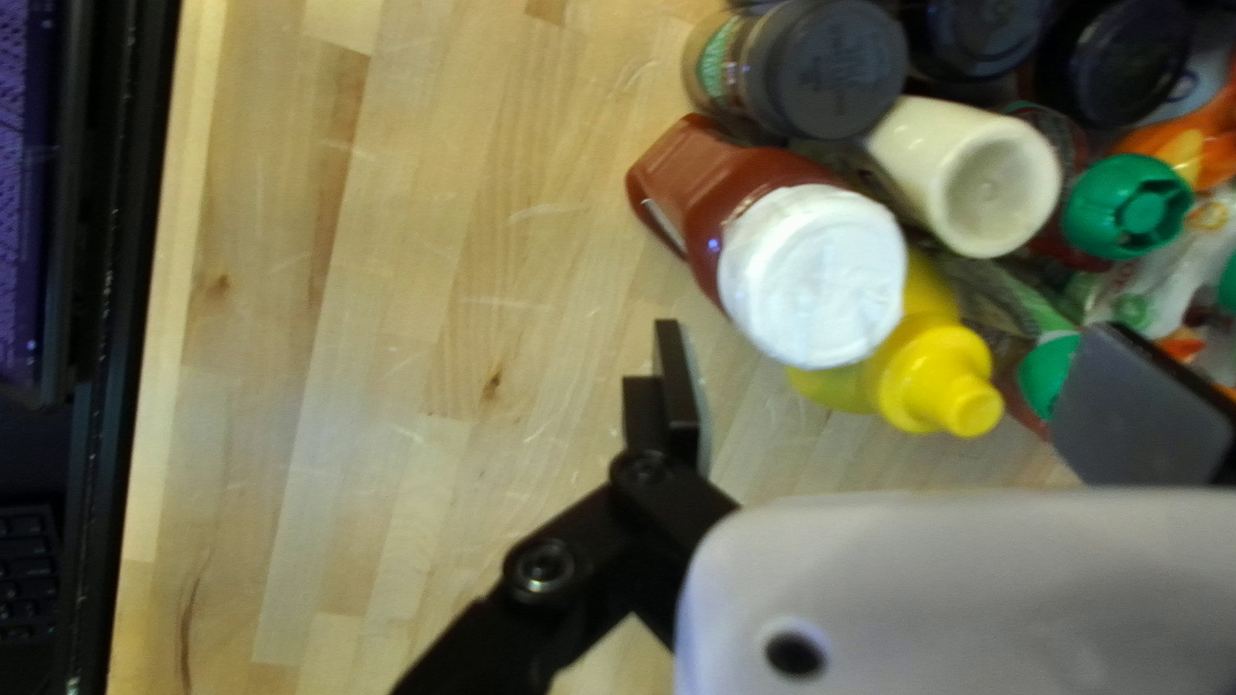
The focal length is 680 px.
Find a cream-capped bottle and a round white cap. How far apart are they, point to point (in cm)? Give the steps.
Cream-capped bottle: pixel (985, 180), depth: about 20.3 cm
Round white cap: pixel (814, 275), depth: about 18.9 cm
Gap in the image plane: about 6.3 cm
Depth gap = 20.3 - 18.9 = 1.4 cm
Total distance = sqrt(gap in the image plane^2 + depth gap^2) = sqrt(6.3^2 + 1.4^2) = 6.5 cm
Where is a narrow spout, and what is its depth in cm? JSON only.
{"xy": [953, 373], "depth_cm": 21.4}
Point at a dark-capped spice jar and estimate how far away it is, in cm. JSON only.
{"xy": [831, 72], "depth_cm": 20.4}
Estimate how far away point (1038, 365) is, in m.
0.215
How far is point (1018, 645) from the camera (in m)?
0.067
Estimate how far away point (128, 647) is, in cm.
38.0
